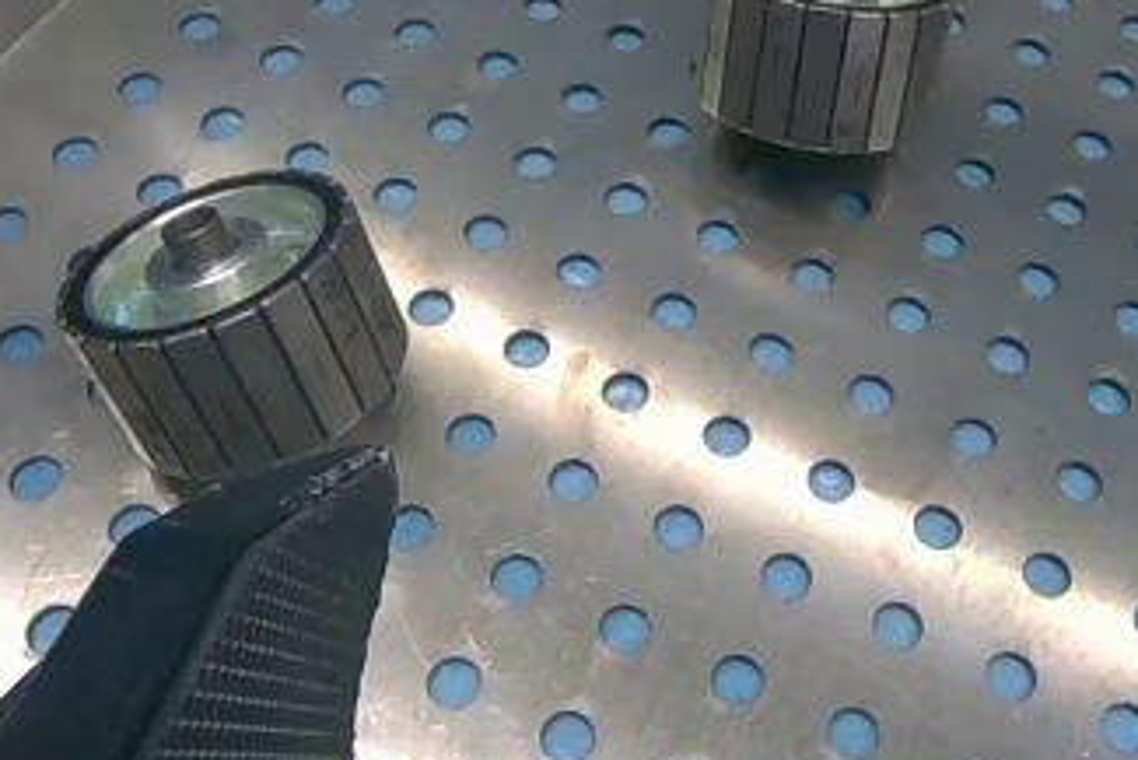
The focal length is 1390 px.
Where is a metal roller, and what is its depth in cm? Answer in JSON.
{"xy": [239, 330], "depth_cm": 16.5}
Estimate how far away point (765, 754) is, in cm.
17.5
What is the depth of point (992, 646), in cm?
18.7
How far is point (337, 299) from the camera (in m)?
0.174
